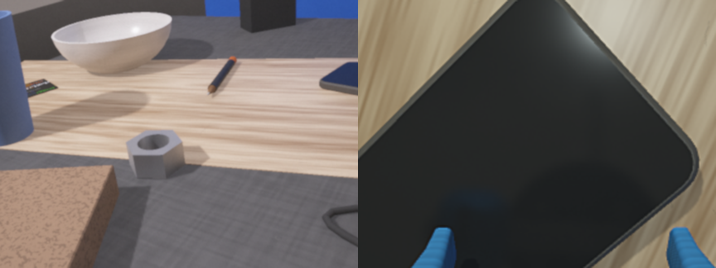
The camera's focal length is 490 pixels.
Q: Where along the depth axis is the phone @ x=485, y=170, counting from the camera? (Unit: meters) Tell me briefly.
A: Around 0.139 metres.
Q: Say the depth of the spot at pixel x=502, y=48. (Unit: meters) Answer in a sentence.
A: I'd estimate 0.134 metres.
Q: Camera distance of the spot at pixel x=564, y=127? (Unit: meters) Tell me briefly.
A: Depth: 0.135 metres.
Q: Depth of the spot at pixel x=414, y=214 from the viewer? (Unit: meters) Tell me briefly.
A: Approximately 0.143 metres.
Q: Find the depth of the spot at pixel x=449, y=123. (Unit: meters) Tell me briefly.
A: Approximately 0.138 metres.
